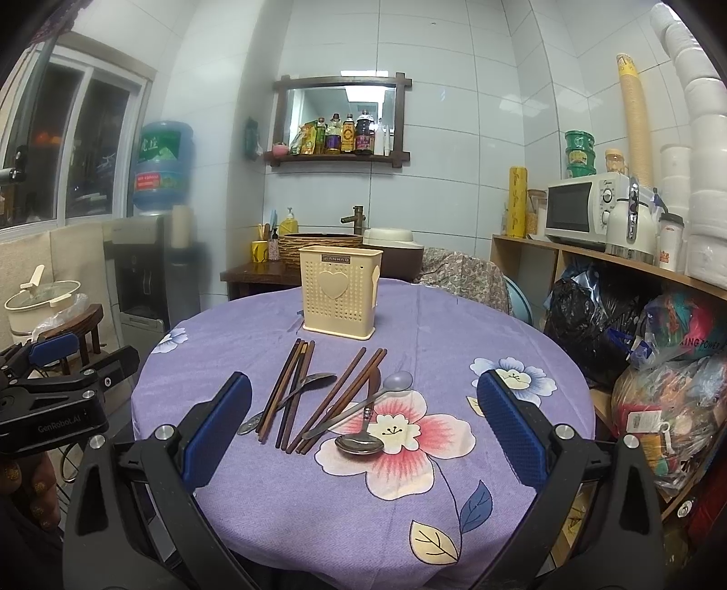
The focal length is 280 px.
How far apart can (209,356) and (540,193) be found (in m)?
1.42

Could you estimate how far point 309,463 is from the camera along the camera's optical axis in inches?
8.61

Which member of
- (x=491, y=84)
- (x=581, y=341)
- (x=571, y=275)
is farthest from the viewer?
(x=491, y=84)

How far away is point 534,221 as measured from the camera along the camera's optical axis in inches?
44.25

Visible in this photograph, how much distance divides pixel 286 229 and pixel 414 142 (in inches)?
32.23

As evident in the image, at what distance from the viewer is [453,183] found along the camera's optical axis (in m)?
1.35

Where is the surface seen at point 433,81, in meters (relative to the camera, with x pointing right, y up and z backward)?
(0.396, 1.195, -1.204)

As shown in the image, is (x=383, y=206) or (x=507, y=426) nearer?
(x=507, y=426)

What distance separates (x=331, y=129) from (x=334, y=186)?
314 millimetres

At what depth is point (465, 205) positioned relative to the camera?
4.525 feet

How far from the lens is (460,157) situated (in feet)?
4.31

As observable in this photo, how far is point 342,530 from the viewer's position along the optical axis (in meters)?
0.15

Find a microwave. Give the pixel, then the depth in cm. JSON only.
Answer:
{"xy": [586, 211], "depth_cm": 71.4}

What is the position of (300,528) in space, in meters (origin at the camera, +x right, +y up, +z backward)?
(-0.047, -0.175, -0.149)

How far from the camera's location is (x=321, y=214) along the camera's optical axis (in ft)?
4.70

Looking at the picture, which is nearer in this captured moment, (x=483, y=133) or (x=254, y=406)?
(x=254, y=406)

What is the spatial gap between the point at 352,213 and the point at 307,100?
2.416 feet

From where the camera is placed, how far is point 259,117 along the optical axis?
117.0 cm
